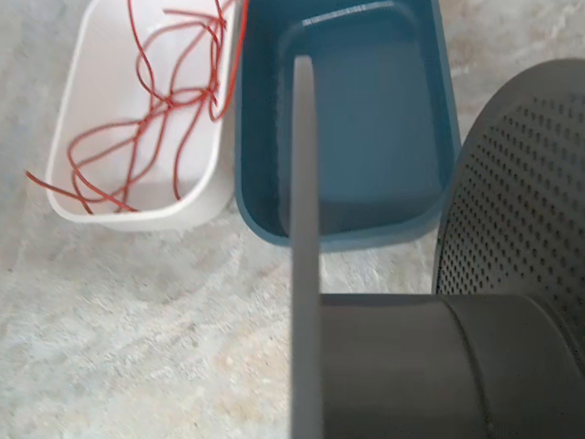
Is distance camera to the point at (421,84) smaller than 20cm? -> Nope
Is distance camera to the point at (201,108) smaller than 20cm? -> Nope
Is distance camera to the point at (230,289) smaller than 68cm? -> Yep
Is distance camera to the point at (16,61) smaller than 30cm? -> Nope
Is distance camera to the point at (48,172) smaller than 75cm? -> Yep
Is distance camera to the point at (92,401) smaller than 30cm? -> Nope
